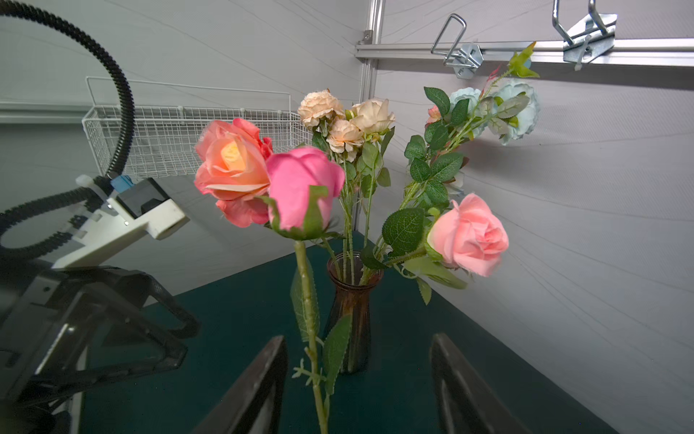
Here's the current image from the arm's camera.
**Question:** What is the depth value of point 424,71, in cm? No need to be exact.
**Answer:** 63 centimetres

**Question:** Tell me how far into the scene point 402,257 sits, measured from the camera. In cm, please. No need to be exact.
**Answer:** 26 centimetres

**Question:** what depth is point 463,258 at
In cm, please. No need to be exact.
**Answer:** 18 centimetres

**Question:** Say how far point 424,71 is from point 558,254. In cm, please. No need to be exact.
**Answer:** 50 centimetres

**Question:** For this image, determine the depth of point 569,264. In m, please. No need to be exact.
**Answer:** 0.47 metres

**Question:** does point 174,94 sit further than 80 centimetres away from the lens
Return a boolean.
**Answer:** false

